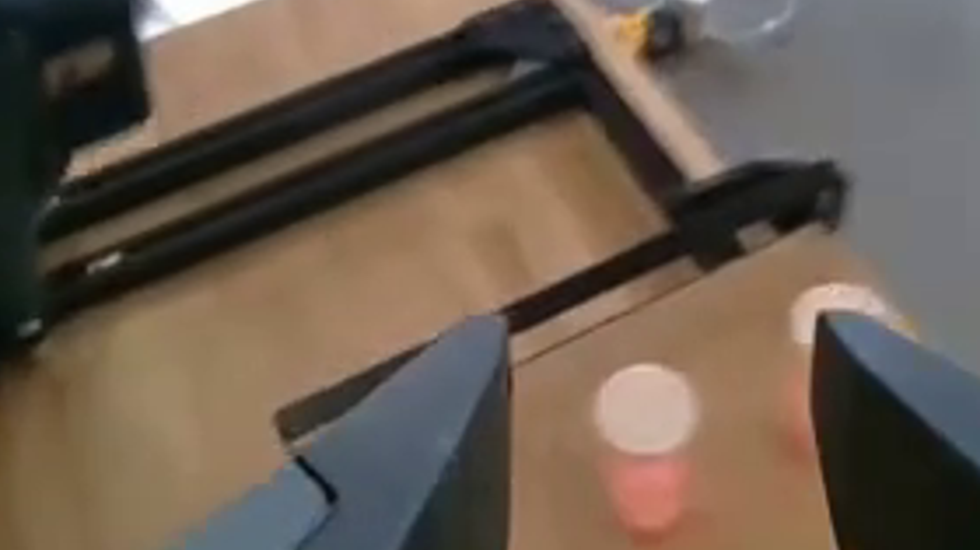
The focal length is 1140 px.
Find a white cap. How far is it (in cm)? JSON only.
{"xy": [645, 401], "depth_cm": 30.1}
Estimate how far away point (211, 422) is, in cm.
53.2
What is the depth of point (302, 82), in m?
0.671
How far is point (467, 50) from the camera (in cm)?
65.8
